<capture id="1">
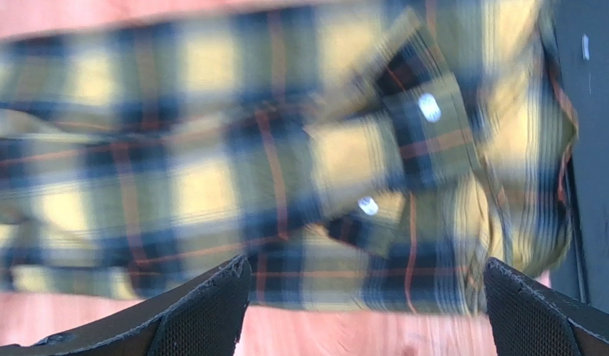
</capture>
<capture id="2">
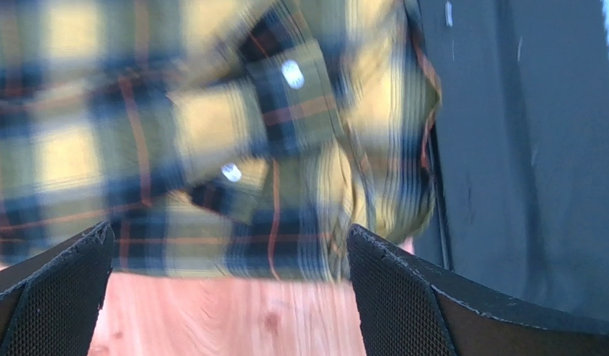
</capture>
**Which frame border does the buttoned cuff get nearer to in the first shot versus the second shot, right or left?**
right

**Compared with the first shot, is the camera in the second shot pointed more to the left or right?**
right

